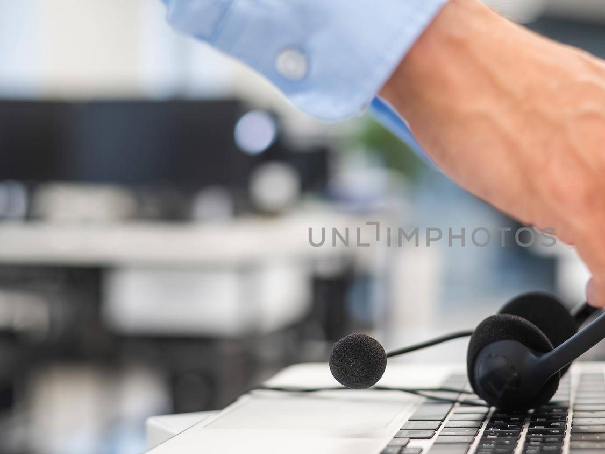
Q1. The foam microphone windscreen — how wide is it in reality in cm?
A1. 2.6 cm

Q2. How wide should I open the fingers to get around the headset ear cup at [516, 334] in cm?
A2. 4.6 cm

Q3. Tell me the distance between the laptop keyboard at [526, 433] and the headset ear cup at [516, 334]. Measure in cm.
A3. 6.1 cm

